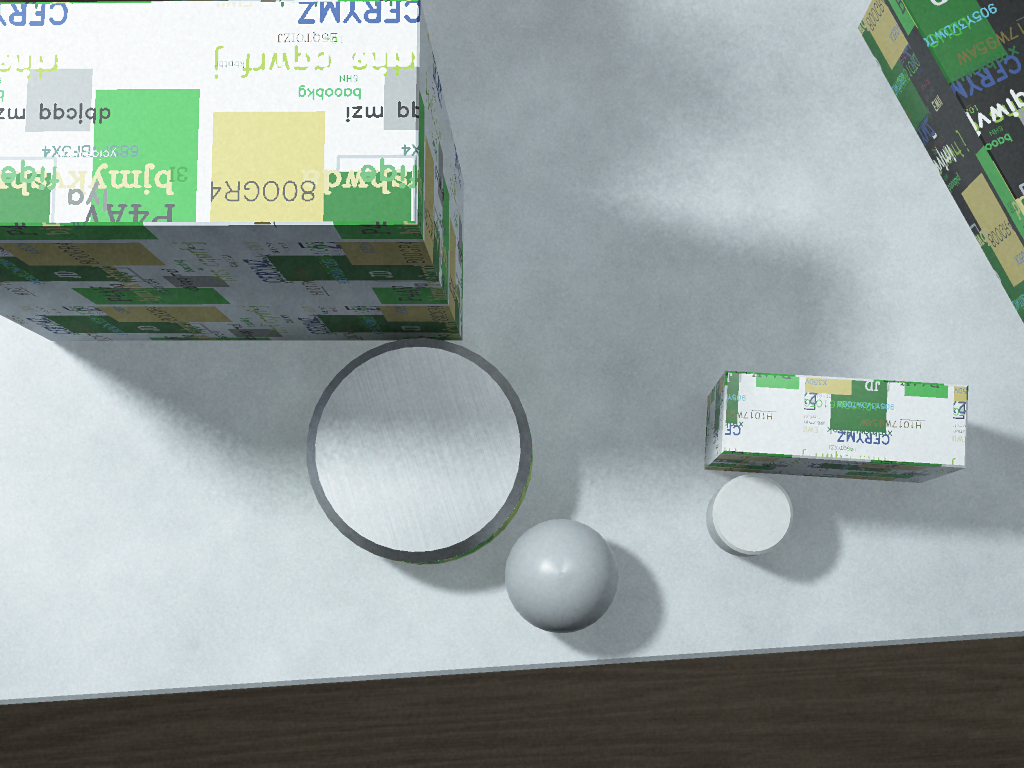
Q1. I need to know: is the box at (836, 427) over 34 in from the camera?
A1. Nope.

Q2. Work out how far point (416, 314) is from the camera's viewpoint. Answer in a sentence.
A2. Relative to the camera, point (416, 314) sits at a depth of 22.8 in.

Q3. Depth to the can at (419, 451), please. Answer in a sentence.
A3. As far as I can tell, the can at (419, 451) is 23.5 in from the camera.

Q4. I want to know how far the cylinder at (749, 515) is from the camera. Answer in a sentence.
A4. From the lens, the cylinder at (749, 515) is about 23.4 in away.

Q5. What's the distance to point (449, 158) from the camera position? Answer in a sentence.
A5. In camera coordinates, point (449, 158) has a depth of 22.2 in.

